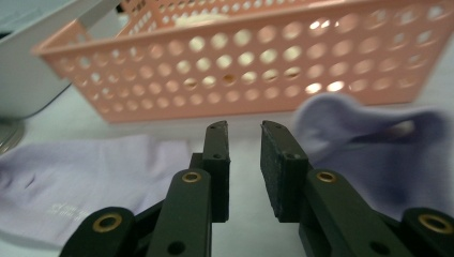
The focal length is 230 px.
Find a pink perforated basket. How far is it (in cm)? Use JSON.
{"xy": [246, 63], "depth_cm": 15.7}
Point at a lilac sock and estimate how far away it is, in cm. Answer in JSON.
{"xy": [383, 146], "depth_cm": 13.1}
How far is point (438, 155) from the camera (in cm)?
10.3
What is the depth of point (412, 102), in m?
0.167
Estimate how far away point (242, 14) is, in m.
0.320
